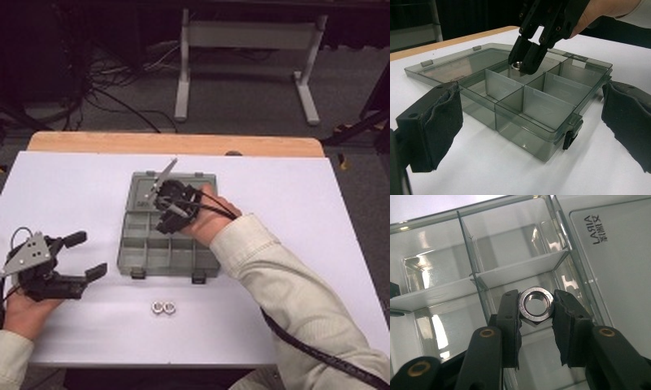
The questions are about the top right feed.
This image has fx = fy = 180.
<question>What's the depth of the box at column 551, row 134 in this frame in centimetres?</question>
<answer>Depth: 14.2cm.</answer>
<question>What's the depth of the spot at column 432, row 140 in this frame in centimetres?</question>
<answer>Depth: 7.1cm.</answer>
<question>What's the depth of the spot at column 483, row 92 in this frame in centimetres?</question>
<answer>Depth: 25.7cm.</answer>
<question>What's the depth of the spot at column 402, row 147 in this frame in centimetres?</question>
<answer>Depth: 6.3cm.</answer>
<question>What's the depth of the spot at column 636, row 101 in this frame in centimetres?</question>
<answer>Depth: 7.7cm.</answer>
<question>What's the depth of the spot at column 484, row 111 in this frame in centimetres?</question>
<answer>Depth: 19.3cm.</answer>
